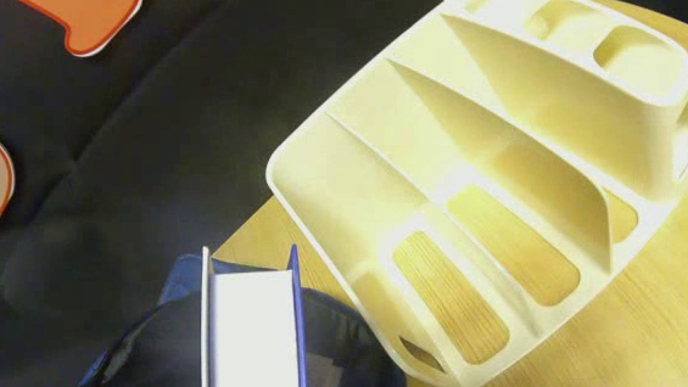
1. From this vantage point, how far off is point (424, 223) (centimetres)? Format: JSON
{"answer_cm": 45.2}
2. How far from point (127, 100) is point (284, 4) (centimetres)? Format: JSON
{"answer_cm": 25.3}
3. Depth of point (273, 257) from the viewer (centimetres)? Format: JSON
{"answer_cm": 58.1}
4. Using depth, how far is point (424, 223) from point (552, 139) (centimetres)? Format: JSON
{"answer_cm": 19.1}
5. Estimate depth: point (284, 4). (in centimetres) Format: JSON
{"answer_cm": 46.9}
